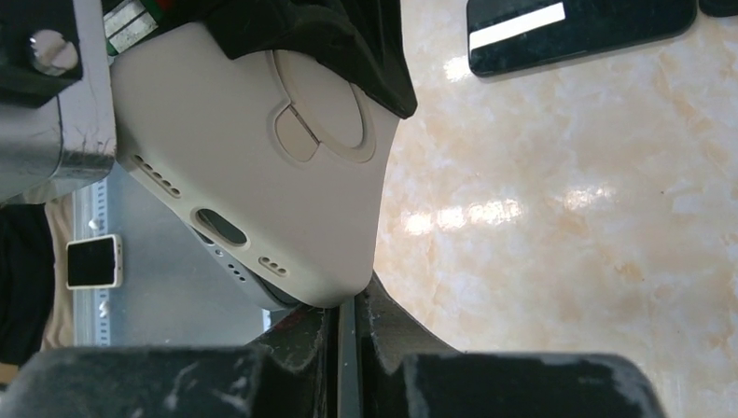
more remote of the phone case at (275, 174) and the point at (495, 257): the point at (495, 257)
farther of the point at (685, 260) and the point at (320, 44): the point at (685, 260)
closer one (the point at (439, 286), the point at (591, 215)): the point at (591, 215)
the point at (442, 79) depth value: 356 millimeters
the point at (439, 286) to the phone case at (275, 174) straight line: 269 millimeters
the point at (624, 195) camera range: 280 millimeters
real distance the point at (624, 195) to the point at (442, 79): 171 millimeters
